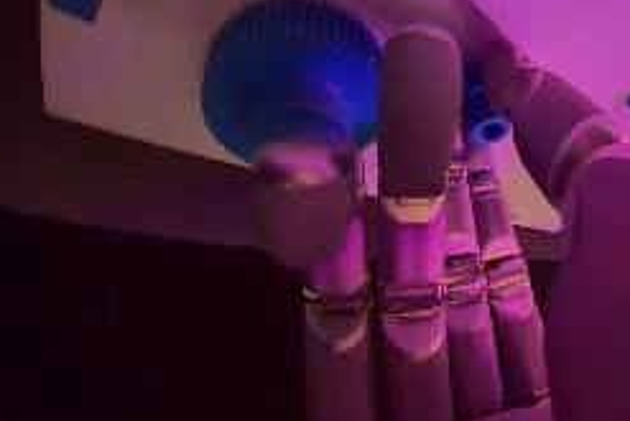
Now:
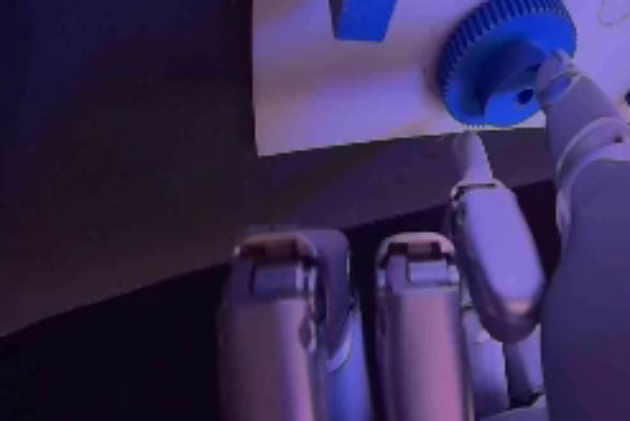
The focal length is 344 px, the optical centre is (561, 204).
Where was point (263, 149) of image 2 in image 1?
[49, 106]
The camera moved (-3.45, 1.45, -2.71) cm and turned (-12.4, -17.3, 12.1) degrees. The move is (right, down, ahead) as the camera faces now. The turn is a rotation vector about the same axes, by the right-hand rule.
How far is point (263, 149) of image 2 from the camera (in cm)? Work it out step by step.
Same point in image 1: (49, 106)
Lens distortion: too large to triangulate
Depth by eye ≈ 10.2 cm
